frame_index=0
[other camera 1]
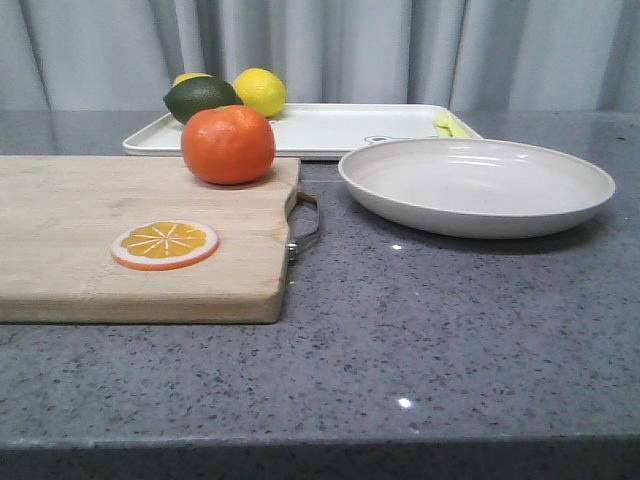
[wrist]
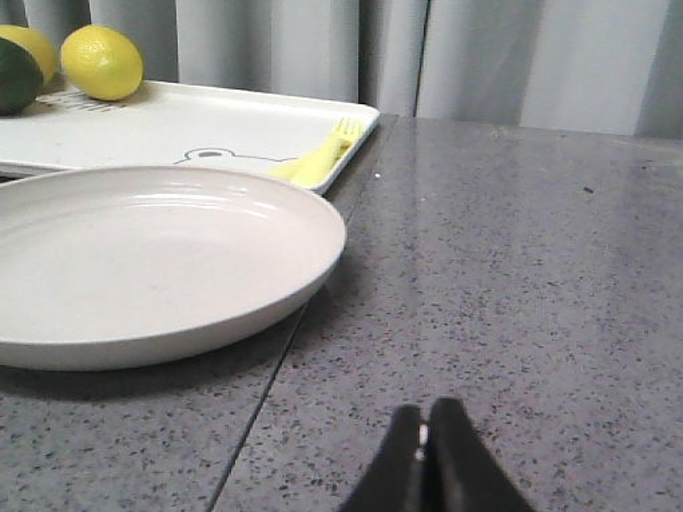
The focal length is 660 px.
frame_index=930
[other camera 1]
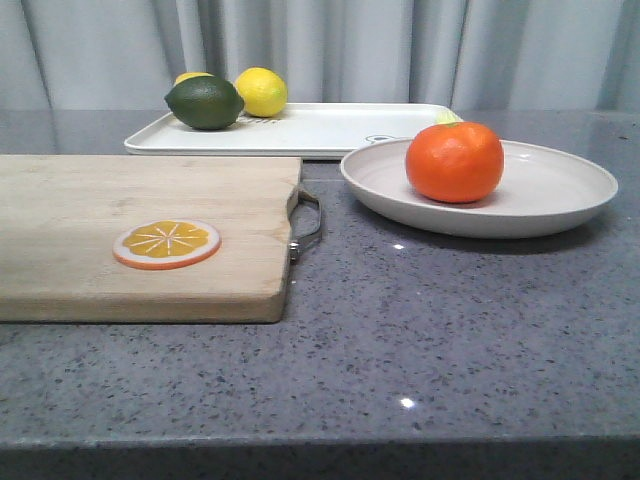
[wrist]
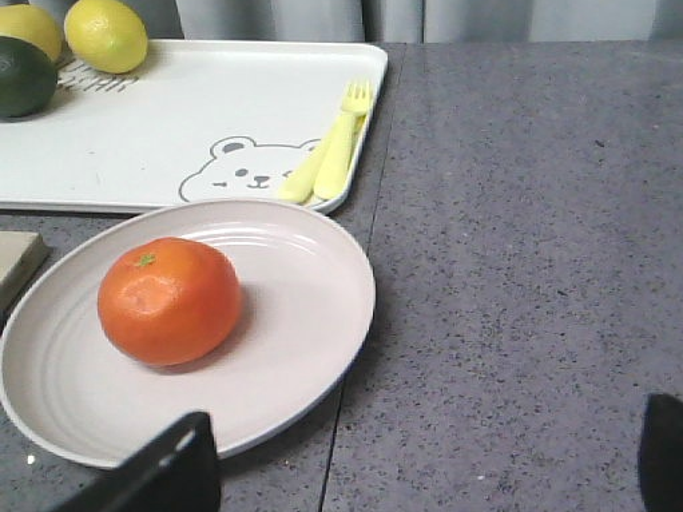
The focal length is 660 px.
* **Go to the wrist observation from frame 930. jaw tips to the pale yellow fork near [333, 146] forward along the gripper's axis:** 41 cm
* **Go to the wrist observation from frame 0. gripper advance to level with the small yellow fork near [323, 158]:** 39 cm
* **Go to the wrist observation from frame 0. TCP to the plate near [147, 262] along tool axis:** 22 cm
